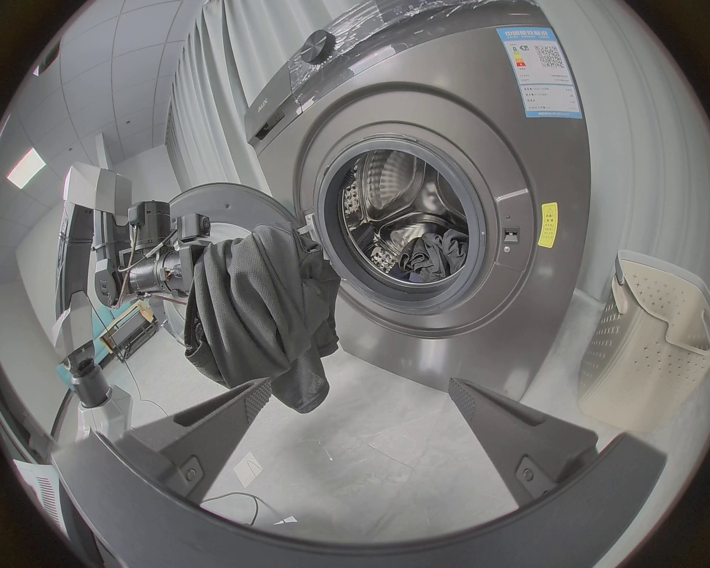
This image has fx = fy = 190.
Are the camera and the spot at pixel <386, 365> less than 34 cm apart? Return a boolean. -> False
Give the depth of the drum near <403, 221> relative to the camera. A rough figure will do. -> 60 cm.
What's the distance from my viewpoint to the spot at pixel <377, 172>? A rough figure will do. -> 57 cm.
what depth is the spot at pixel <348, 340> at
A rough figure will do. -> 63 cm.
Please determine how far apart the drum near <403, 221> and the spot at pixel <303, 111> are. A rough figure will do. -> 43 cm.
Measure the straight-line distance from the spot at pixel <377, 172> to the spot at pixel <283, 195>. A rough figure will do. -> 33 cm.
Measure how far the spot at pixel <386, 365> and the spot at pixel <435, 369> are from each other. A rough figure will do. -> 17 cm.
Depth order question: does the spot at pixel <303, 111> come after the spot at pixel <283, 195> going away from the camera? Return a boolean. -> False
